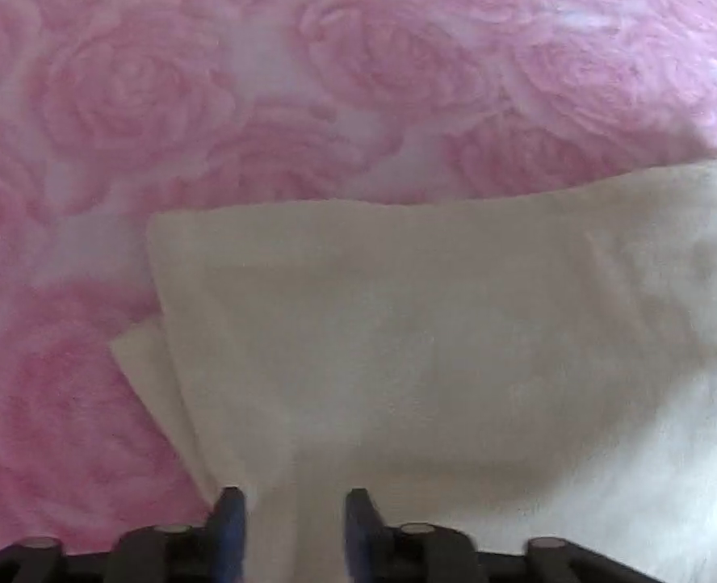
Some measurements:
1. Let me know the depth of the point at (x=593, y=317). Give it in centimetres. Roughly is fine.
27 centimetres
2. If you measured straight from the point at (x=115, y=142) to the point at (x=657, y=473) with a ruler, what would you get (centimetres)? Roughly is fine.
31 centimetres
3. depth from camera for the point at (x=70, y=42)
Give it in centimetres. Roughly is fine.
32 centimetres
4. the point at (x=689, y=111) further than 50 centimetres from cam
no
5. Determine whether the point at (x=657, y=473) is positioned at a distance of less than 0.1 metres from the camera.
no
